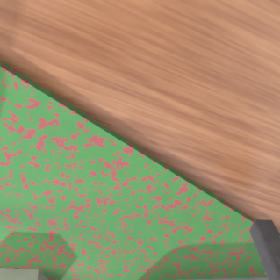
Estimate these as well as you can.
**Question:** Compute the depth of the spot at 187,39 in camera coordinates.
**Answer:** around 10.1cm

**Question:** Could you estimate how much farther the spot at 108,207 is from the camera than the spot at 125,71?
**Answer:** around 3.5cm

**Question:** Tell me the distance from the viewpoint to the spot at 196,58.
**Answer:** around 10.5cm

